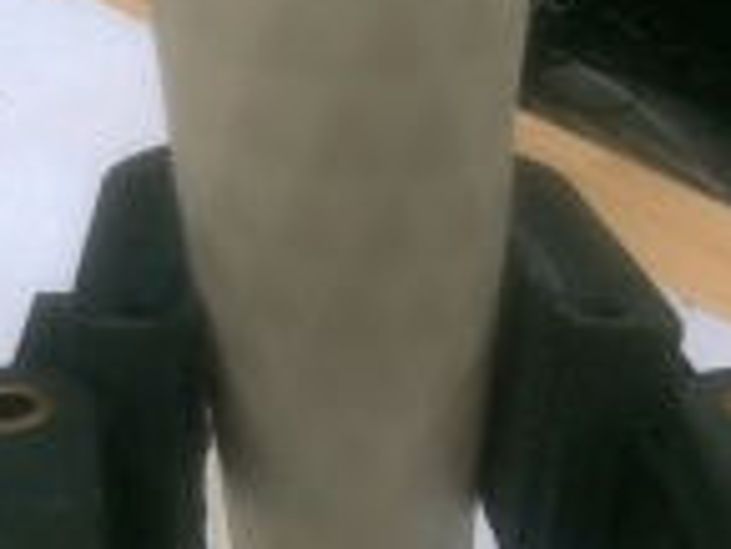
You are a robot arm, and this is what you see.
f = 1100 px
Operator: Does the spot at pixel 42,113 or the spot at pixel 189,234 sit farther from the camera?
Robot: spot at pixel 42,113
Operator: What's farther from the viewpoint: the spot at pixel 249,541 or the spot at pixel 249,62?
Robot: spot at pixel 249,541
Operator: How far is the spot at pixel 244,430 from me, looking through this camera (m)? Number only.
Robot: 0.086
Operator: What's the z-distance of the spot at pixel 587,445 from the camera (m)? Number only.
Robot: 0.081
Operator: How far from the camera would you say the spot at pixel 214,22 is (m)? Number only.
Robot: 0.066
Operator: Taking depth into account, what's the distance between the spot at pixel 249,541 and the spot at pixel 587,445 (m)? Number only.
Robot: 0.030
